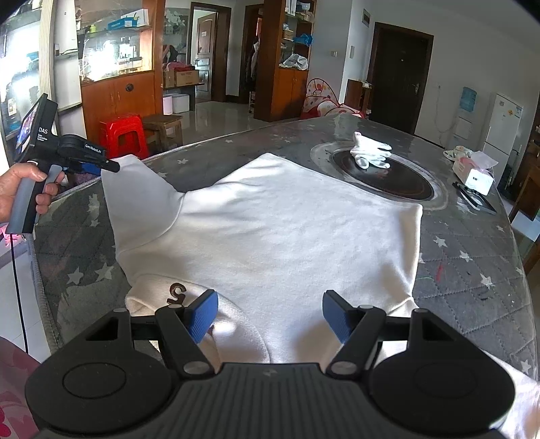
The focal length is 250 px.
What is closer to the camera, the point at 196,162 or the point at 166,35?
the point at 196,162

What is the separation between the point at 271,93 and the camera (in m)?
3.021

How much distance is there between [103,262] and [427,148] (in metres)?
0.975

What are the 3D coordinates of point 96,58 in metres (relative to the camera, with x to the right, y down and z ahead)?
(-1.352, -1.363, 1.223)

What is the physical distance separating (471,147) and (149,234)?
176.69 inches

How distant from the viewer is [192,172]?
385mm

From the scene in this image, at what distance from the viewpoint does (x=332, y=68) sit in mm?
3060

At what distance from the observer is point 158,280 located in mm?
192

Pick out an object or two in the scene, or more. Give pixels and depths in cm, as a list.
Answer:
- grey star-patterned table [473,263]: 26.5 cm
- phone [476,199]: 43.8 cm
- dark round plate [398,182]: 44.8 cm
- white sweatshirt [287,220]: 29.1 cm
- tissue box [473,172]: 46.7 cm

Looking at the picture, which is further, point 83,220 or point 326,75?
point 326,75

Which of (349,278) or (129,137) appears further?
(129,137)

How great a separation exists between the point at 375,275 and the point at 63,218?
40.1cm

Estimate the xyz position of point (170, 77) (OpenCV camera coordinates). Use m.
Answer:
(-1.521, -2.404, 3.085)

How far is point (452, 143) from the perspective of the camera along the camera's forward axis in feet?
10.147

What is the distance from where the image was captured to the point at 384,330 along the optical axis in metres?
0.076

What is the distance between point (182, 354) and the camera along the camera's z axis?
6.0 cm

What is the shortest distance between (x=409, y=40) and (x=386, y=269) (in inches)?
184.96

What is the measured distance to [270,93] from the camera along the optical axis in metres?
3.029
